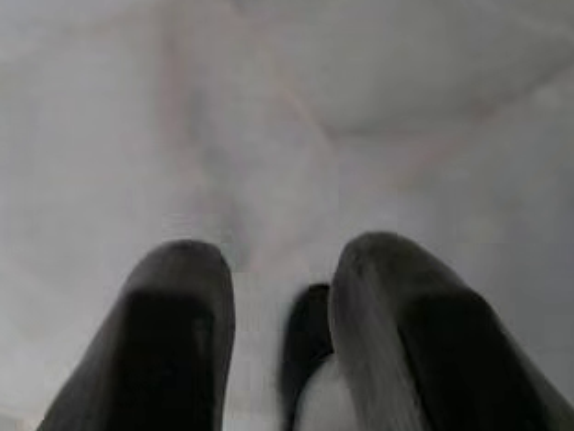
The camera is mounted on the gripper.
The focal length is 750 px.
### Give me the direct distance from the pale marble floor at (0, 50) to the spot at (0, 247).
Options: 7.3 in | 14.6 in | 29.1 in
7.3 in

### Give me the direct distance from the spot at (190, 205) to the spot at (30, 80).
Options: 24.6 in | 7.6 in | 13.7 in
7.6 in

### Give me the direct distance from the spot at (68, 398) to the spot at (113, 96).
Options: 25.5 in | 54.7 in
25.5 in

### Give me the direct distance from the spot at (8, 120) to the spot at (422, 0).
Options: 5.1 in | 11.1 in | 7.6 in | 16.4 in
16.4 in

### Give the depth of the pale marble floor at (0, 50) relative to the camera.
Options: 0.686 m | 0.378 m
0.686 m

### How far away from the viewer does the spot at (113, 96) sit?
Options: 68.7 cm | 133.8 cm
68.7 cm

